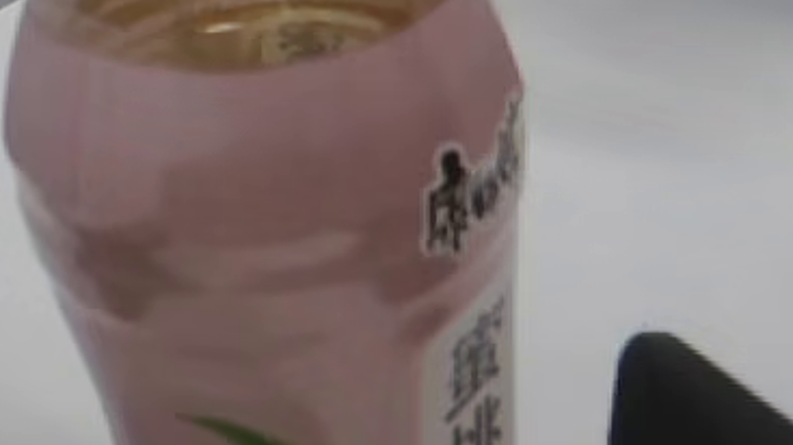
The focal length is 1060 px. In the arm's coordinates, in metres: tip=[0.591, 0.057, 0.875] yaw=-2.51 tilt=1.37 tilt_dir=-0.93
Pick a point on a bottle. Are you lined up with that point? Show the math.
Bottle: pixel (262, 266)
Where the gripper would land if lowered vertically: (285, 413)
Gap right in the picture ≈ -0.002 m
Gap up in the picture ≈ -0.001 m
Picture right, in the arm's axes = (cos(yaw), sin(yaw)) = (cos(-2.51), sin(-2.51)) = (-0.807, -0.590)
Picture up, in the arm's axes = (-sin(yaw), cos(yaw)) = (0.590, -0.807)
Move = gap right × picture right + gap up × picture up = -0.002 × (-0.807, -0.590) + (-0.001) × (0.590, -0.807) = (0.001, 0.002) m
Goal = tip + move = (0.591, 0.057) + (0.001, 0.002) = (0.592, 0.059) m
Length of the move = √(0.001² + 0.002²) = 0.002 m
Lined up (within 0.02 m)? 0.002 < 0.02, so yes
